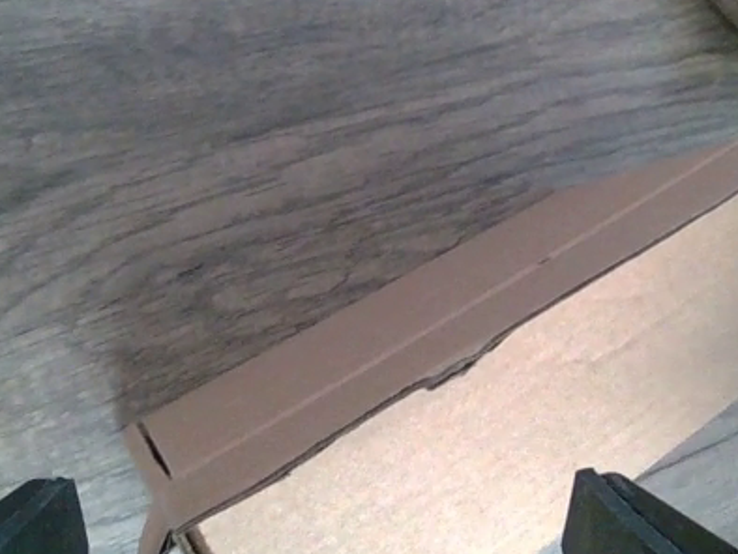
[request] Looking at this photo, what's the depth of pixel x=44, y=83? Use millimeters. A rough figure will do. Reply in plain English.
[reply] From the viewpoint of this photo, pixel x=44, y=83 is 221 mm away.
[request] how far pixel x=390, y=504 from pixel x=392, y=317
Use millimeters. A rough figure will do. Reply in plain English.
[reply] The distance separating pixel x=390, y=504 and pixel x=392, y=317 is roughly 66 mm.
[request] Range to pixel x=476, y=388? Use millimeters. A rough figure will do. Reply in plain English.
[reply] From the viewpoint of this photo, pixel x=476, y=388 is 158 mm away.
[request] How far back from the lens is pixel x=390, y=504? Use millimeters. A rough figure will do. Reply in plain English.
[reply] The depth of pixel x=390, y=504 is 150 mm.
